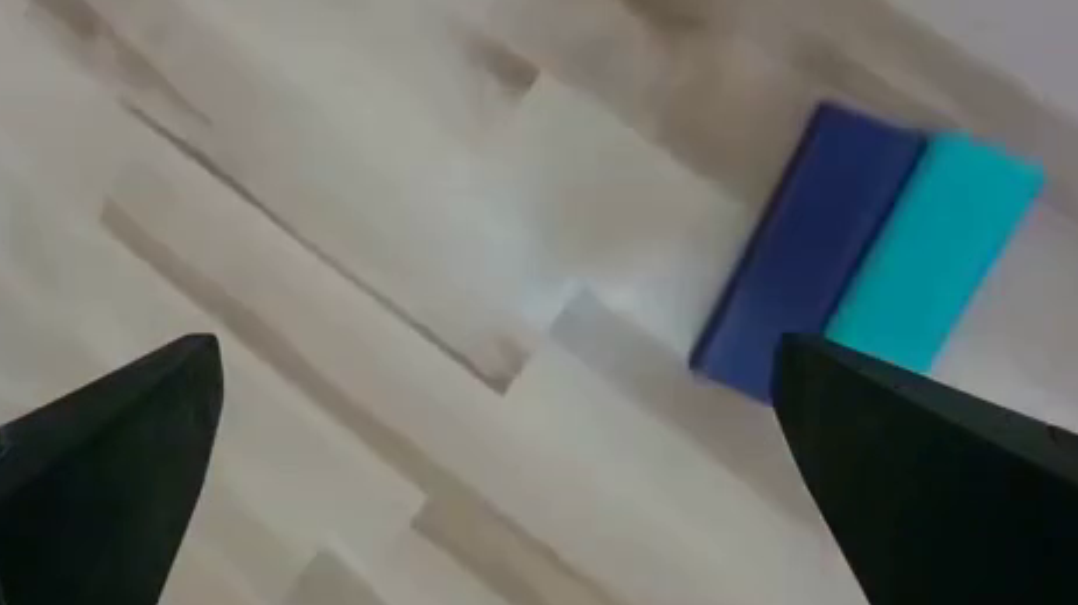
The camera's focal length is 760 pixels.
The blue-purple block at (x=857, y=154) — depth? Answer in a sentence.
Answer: The camera is 7.1 inches from the blue-purple block at (x=857, y=154).
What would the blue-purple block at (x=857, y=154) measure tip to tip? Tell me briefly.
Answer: Around 2.9 inches long.
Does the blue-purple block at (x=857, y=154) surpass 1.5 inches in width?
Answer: no
